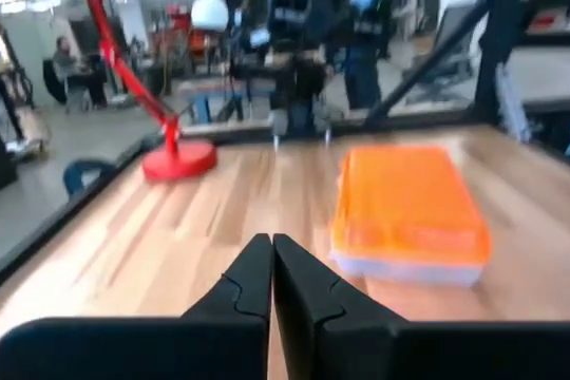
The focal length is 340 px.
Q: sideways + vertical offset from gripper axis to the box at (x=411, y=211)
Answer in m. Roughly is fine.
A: 0.15 m right; 0.07 m down
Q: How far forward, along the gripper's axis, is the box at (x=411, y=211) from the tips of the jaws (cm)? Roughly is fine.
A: about 20 cm
